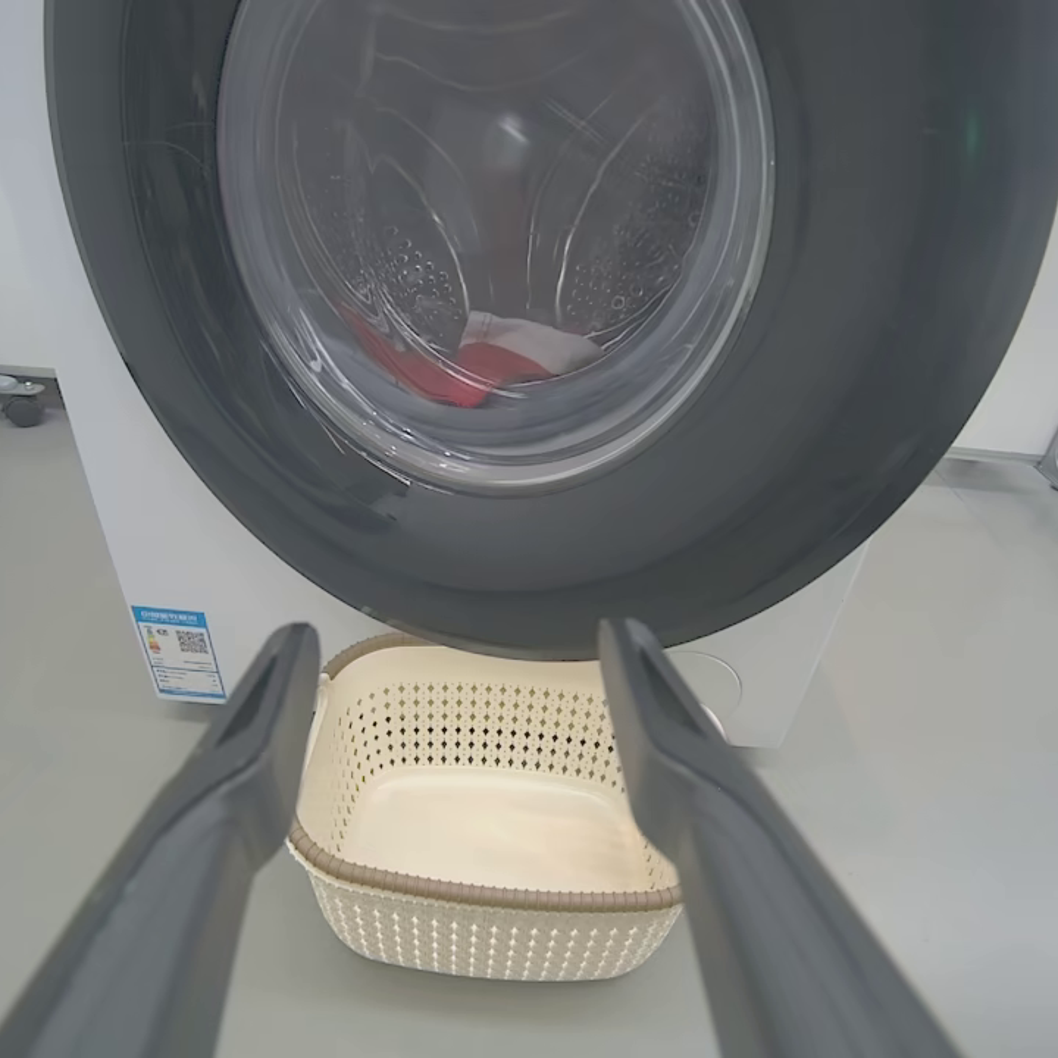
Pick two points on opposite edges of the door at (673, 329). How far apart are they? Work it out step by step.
True size ≈ 46.8 cm
Edge pixels: (108, 329), (1014, 329)
Apparent size = 1014 - 108 = 906 px
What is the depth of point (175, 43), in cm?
37.6
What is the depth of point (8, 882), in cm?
55.2
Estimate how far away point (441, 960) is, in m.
0.469
